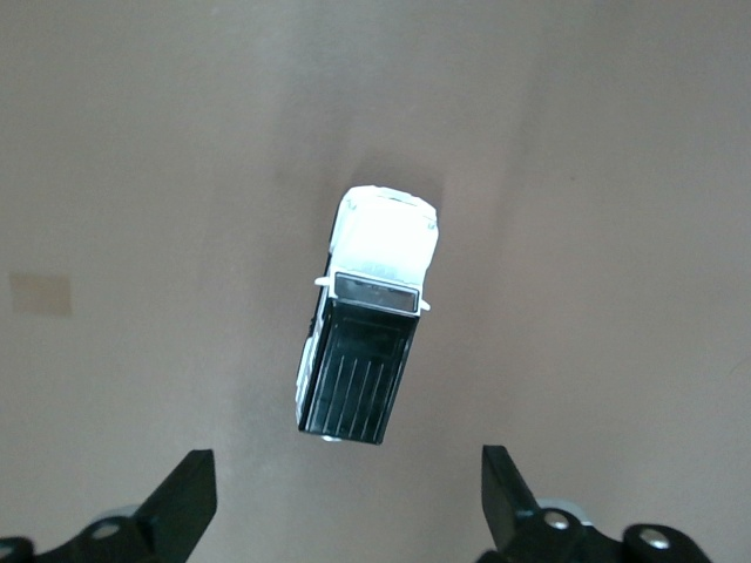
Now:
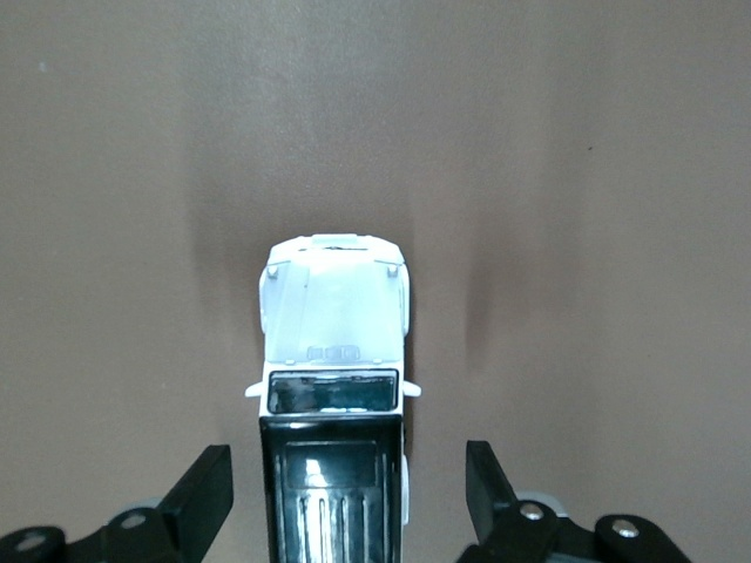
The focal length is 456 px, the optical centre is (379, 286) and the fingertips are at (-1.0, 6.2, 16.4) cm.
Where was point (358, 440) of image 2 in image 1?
[388, 326]
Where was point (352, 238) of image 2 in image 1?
[407, 196]
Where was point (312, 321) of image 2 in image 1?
[370, 245]
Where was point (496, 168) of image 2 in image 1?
[509, 175]
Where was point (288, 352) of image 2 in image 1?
[349, 261]
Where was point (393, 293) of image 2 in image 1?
[428, 240]
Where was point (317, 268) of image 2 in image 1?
[382, 210]
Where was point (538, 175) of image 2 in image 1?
[535, 187]
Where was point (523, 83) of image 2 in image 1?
[542, 122]
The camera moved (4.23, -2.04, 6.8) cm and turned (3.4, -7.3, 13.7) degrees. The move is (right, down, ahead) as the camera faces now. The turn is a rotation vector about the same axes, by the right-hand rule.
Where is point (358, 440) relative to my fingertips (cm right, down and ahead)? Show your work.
Same point in image 1: (388, 326)
Lens distortion: small
Corrected for the turn = (388, 326) rotated by (-3.4, 7.3, -13.7) degrees = (459, 344)
Shift in x = 459 - 358 = 101 px
Pixels from centre = 459 - 379 = 80 px
Depth = (focal length * move right - pixels from centre * move ahead) / shift = (456 * 4.23 - 80 * 6.8) / 101 = (1928.88 - 544) / 101 = 1384.88 / 101 = 13.7 cm
Right of the camera = (x - centre x) * depth / focal length = (358 - 379) * 13.7 / 456 = -0.6 cm
Down from the camera = (y - centre y) * depth / focal length = (440 - 286) * 13.7 / 456 = 4.6 cm
From the fingertips = (right, down, depth) - fingertips = (-0.6, 4.6, 13.7) - (-1.0, 6.2, 16.4) = (0.4, -1.6, -2.7) cm
Between the fingers? maybe
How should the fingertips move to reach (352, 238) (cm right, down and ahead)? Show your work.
Same point in image 1: (407, 196)
Lens distortion: small
Corrected for the turn = (407, 196) rotated by (-3.4, 7.3, -13.7) degrees = (446, 212)
Shift in x = 446 - 352 = 94 px
Pixels from centre = 446 - 379 = 67 px
Depth = (focal length * move right - pixels from centre * move ahead) / shift = (456 * 4.23 - 67 * 6.8) / 94 = (1928.88 - 455.6) / 94 = 1473.28 / 94 = 15.7 cm
Right of the camera = (x - centre x) * depth / focal length = (352 - 379) * 15.7 / 456 = -0.9 cm
Down from the camera = (y - centre y) * depth / focal length = (238 - 286) * 15.7 / 456 = -1.7 cm
From the fingertips = (right, down, depth) - fingertips = (-0.9, -1.7, 15.7) - (-1.0, 6.2, 16.4) = (0.1, -7.9, -0.7) cm
Between the fingers? no
